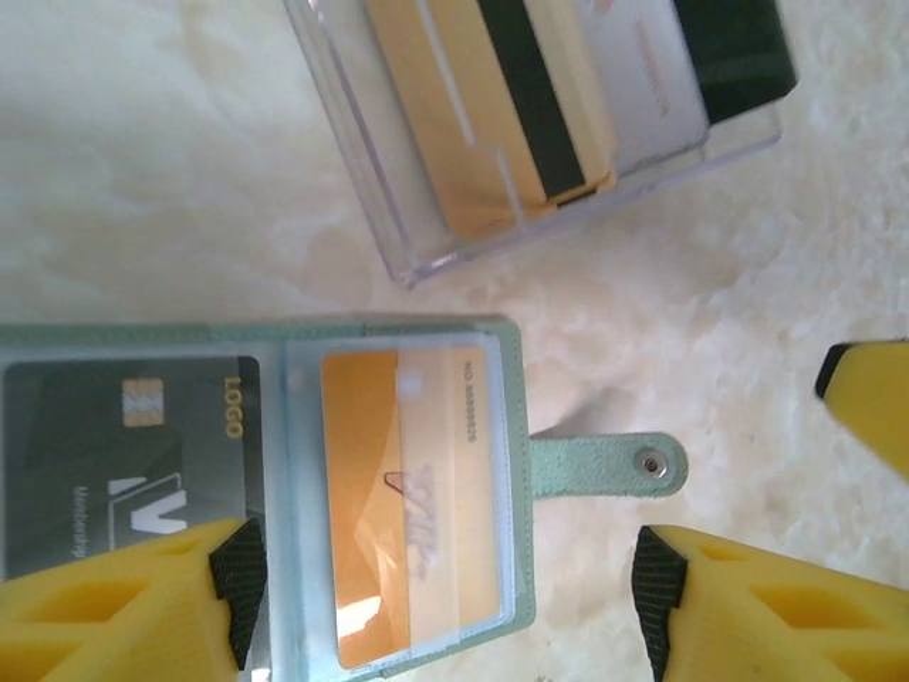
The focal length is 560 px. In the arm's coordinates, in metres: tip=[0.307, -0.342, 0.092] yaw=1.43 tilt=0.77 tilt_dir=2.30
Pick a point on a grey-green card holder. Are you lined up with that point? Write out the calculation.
Grey-green card holder: pixel (519, 471)
Spot straight below the gripper: (317, 495)
Offset right in the image ≈ 0.070 m
Offset up in the image ≈ 0.002 m
Image right, in the arm's axes = (cos(yaw), sin(yaw)) = (cos(1.43), sin(1.43)) = (0.140, 0.990)
Image up, in the arm's axes = (-sin(yaw), cos(yaw)) = (-0.990, 0.140)
Move = offset right × image right + offset up × image up = 0.070 × (0.140, 0.990) + 0.002 × (-0.990, 0.140) = (0.008, 0.070) m
Goal = tip + move = (0.307, -0.342) + (0.008, 0.070) = (0.315, -0.272) m
Distance to move = √(0.008² + 0.070²) = 0.070 m
Lined up (within 0.02 m)? 0.070 ≥ 0.02, so no
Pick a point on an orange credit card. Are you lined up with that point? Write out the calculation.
Orange credit card: pixel (414, 498)
Spot straight below the gripper: (317, 495)
Offset right in the image ≈ 0.028 m
Offset up in the image ≈ -0.003 m
Image right, in the arm's axes = (cos(yaw), sin(yaw)) = (cos(1.43), sin(1.43)) = (0.140, 0.990)
Image up, in the arm's axes = (-sin(yaw), cos(yaw)) = (-0.990, 0.140)
Move = offset right × image right + offset up × image up = 0.028 × (0.140, 0.990) + (-0.003) × (-0.990, 0.140) = (0.007, 0.027) m
Goal = tip + move = (0.307, -0.342) + (0.007, 0.027) = (0.314, -0.315) m
Distance to move = √(0.007² + 0.027²) = 0.028 m
Lined up (within 0.02 m)? 0.028 ≥ 0.02, so no
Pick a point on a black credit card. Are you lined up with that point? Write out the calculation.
Black credit card: pixel (129, 455)
Spot straight below the gripper: (317, 495)
Offset right in the image ≈ -0.045 m
Offset up in the image ≈ 0.012 m
Image right, in the arm's axes = (cos(yaw), sin(yaw)) = (cos(1.43), sin(1.43)) = (0.140, 0.990)
Image up, in the arm's axes = (-sin(yaw), cos(yaw)) = (-0.990, 0.140)
Move = offset right × image right + offset up × image up = -0.045 × (0.140, 0.990) + 0.012 × (-0.990, 0.140) = (-0.018, -0.043) m
Goal = tip + move = (0.307, -0.342) + (-0.018, -0.043) = (0.289, -0.385) m
Distance to move = √((-0.018)² + (-0.043)²) = 0.047 m
Lined up (within 0.02 m)? 0.047 ≥ 0.02, so no
